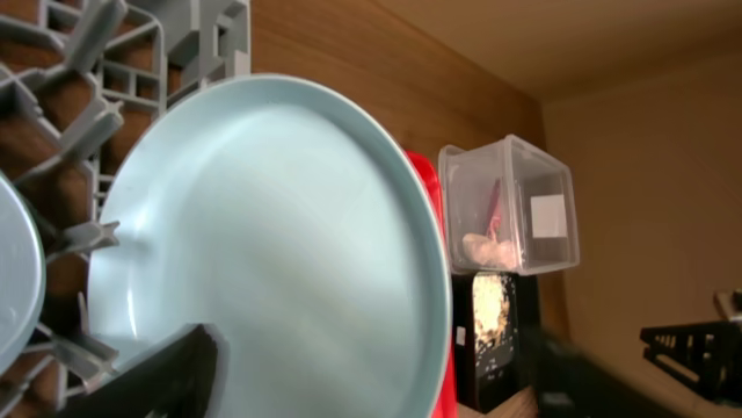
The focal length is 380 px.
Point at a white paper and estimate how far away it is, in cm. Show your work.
Position in the image: (547, 204)
Endpoints: (547, 195), (550, 237)
Size in pixels = √((550 - 547)² + (237 - 195)²) = 42 px
Real size ≈ 8.1 cm
Depth = focal length · real size / size in pixels = 380 · 8.1 / 42 = 73.3 cm
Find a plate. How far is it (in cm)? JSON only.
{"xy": [279, 249], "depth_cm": 17.7}
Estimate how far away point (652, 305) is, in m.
0.824
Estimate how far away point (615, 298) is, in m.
0.874
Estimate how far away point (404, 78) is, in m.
0.500
